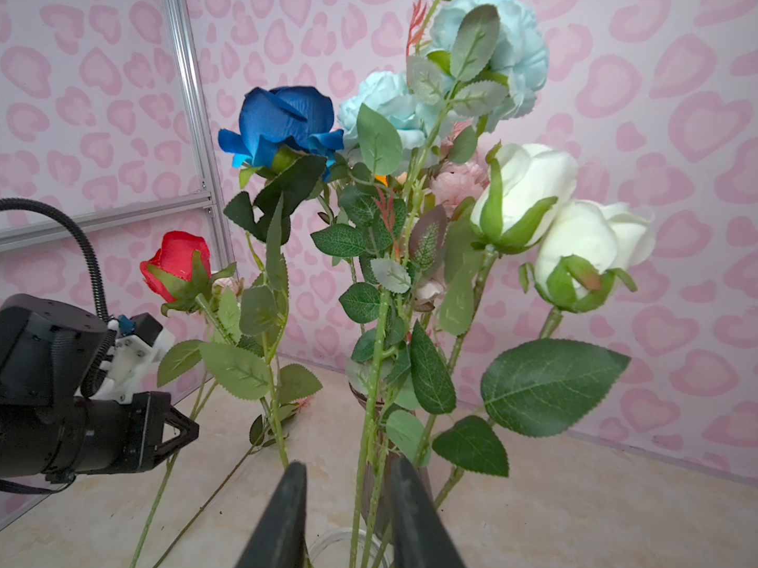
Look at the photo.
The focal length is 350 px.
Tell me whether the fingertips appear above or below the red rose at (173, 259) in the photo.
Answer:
below
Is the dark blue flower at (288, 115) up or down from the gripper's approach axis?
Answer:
up
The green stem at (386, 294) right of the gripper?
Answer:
yes
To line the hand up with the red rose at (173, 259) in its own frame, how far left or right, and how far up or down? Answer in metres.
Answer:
left: 0.142 metres; down: 0.032 metres
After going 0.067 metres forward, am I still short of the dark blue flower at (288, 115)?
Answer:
yes
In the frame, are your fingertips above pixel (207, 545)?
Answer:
yes
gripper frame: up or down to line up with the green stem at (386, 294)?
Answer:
down
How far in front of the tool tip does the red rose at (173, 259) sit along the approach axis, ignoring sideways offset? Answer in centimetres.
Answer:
~21.2 centimetres
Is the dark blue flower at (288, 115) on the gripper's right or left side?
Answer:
left
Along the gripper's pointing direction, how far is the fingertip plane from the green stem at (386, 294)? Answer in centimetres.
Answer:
~15.0 centimetres
